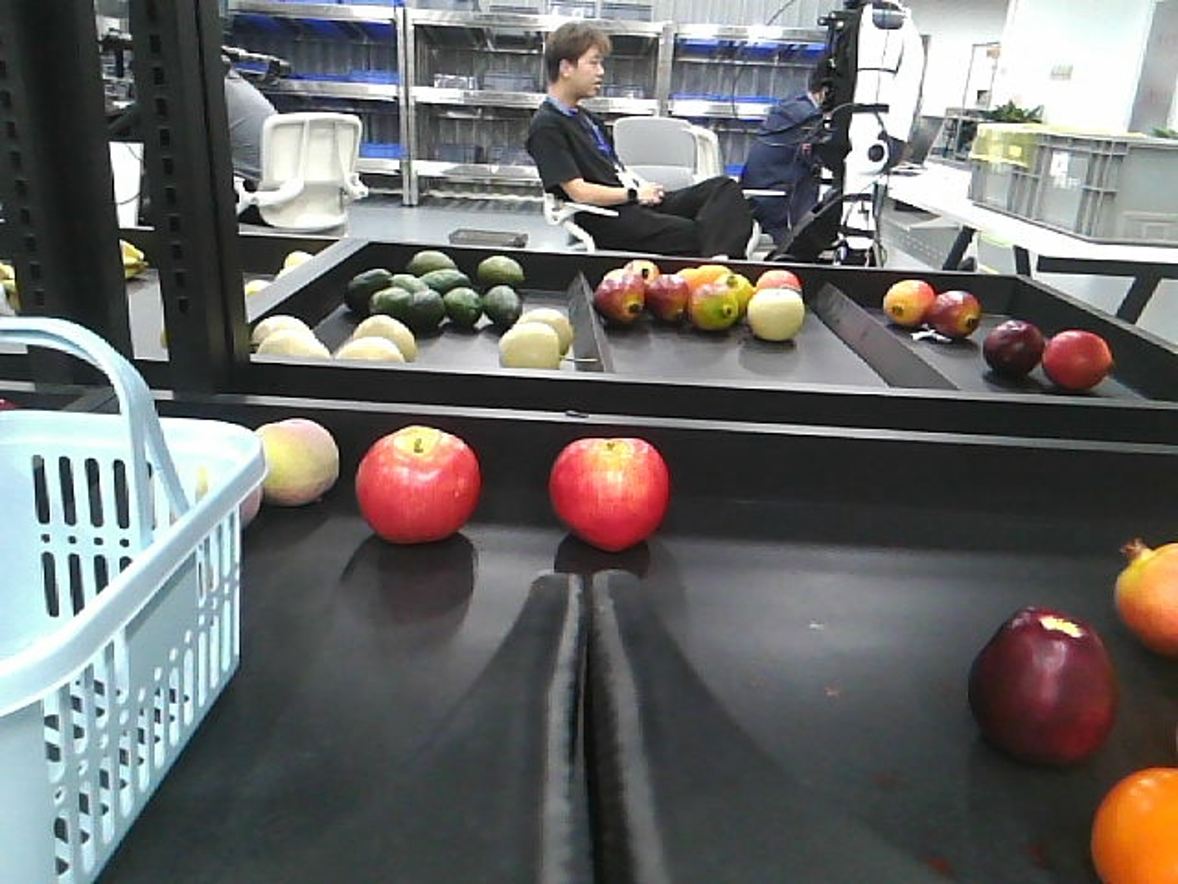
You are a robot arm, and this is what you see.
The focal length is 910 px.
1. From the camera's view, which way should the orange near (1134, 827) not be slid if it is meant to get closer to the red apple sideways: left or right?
right
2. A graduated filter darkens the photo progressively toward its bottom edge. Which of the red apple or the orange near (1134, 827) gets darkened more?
the orange
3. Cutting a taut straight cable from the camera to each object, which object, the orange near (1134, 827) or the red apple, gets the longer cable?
the red apple
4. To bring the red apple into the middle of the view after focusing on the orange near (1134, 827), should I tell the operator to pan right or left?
left
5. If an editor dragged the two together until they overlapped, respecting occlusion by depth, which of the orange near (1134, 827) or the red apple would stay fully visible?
the orange
